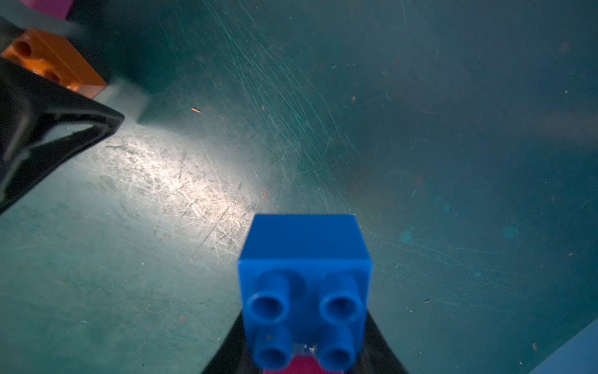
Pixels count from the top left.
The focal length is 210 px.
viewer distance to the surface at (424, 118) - 17 cm
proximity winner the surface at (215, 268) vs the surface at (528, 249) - The surface at (215, 268)
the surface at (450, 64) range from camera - 16 cm
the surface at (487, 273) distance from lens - 24 cm
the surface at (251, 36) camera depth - 14 cm
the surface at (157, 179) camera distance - 16 cm
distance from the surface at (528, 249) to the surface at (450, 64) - 22 cm
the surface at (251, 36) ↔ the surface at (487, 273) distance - 32 cm
